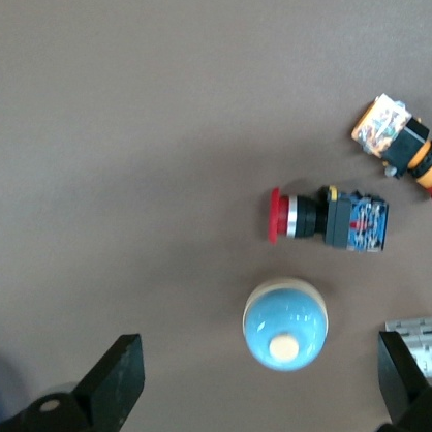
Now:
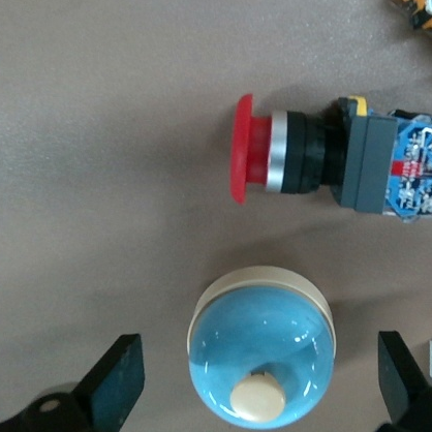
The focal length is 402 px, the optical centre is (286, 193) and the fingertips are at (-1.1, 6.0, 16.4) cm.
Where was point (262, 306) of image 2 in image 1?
[286, 299]
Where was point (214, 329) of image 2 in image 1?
[258, 312]
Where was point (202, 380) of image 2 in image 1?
[250, 338]
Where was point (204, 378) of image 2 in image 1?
[252, 337]
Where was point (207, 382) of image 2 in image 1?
[254, 339]
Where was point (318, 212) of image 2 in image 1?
[315, 246]
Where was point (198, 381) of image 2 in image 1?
[248, 338]
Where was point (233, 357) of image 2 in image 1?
[269, 326]
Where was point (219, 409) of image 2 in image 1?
[259, 353]
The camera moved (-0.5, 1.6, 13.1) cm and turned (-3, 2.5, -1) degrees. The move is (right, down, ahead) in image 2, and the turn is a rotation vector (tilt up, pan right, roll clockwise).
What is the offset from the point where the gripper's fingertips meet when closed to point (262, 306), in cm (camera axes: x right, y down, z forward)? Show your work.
Same point in image 1: (286, 299)
Lens distortion: small
Corrected for the turn = (286, 299) rotated by (3, -2.5, 1) degrees = (267, 277)
Parallax in y = 277 - 306 = -29 px
Pixels from centre = 277 - 193 = 84 px
Depth = (focal length · move down - pixels from centre · move ahead) / parallax = (402 · 1.6 - 84 · 13.1) / (-29) = (643.2 - 1100.4) / (-29) = -457.2 / (-29) = 15.8 cm
Right of the camera = (x - centre x) · depth / focal length = (262 - 286) · 15.8 / 402 = -0.9 cm
Down from the camera = (y - centre y) · depth / focal length = (306 - 193) · 15.8 / 402 = 4.4 cm
Offset = (right, down, depth) - fingertips = (-0.9, 4.4, 15.8) - (-1.1, 6.0, 16.4) = (0.2, -1.6, -0.6) cm
Is that point where the fingertips would close? maybe
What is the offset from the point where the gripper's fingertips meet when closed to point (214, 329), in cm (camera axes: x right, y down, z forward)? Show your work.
Same point in image 1: (258, 312)
Lens distortion: small
Corrected for the turn = (258, 312) rotated by (3, -2.5, 1) degrees = (239, 289)
Parallax in y = 289 - 329 = -40 px
Pixels from centre = 289 - 193 = 96 px
Depth = (focal length · move down - pixels from centre · move ahead) / parallax = (402 · 1.6 - 96 · 13.1) / (-40) = (643.2 - 1257.6) / (-40) = -614.4 / (-40) = 15.4 cm
Right of the camera = (x - centre x) · depth / focal length = (214 - 286) · 15.4 / 402 = -2.8 cm
Down from the camera = (y - centre y) · depth / focal length = (329 - 193) · 15.4 / 402 = 5.2 cm
Offset = (right, down, depth) - fingertips = (-2.8, 5.2, 15.4) - (-1.1, 6.0, 16.4) = (-1.7, -0.8, -1.0) cm
Is that point where the fingertips would close? yes
